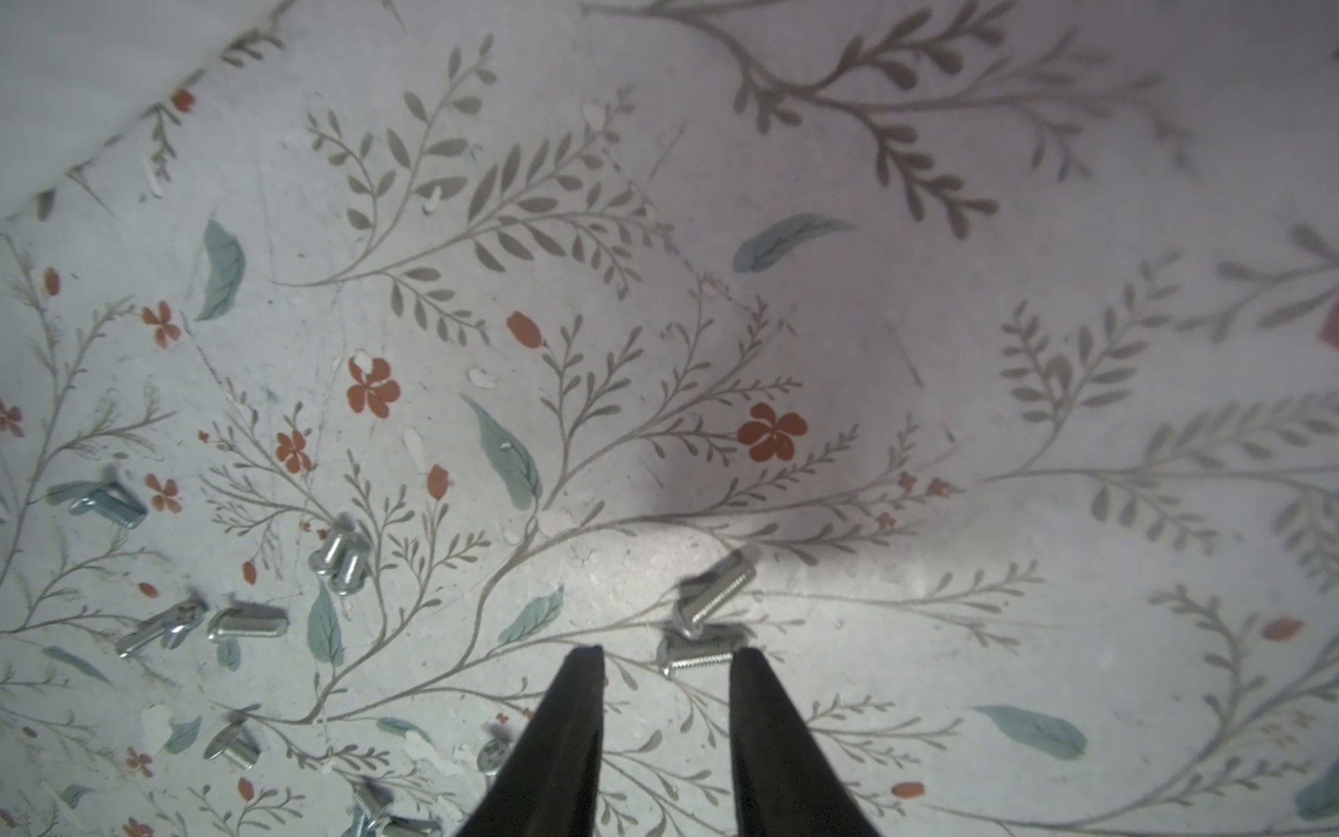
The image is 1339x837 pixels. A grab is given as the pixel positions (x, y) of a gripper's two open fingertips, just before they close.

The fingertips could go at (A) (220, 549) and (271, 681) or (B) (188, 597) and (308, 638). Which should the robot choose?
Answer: A

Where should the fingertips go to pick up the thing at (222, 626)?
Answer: [[245, 585], [257, 657]]

